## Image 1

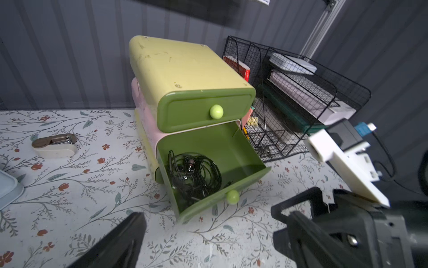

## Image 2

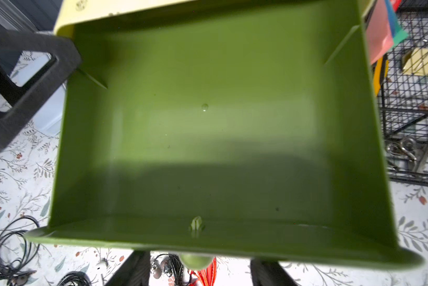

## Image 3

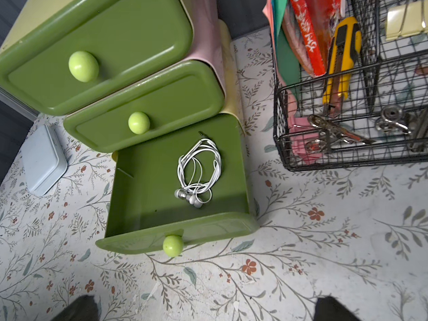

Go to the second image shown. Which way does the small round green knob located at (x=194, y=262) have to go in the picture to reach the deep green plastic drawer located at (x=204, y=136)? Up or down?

up

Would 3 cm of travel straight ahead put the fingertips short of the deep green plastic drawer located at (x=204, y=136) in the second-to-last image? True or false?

True.

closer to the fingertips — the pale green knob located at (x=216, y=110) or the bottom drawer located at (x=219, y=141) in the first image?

pale green knob

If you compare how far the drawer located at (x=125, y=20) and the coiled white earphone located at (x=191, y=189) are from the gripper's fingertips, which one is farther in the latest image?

coiled white earphone

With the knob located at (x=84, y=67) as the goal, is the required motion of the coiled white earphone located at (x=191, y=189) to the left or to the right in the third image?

left

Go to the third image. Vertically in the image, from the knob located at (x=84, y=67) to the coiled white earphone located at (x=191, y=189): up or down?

down

